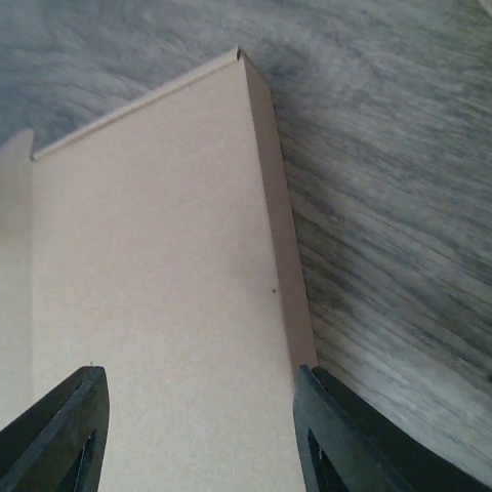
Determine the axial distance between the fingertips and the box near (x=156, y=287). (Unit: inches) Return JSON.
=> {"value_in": 2.7}
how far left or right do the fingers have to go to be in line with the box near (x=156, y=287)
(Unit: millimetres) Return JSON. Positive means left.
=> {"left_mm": 18}
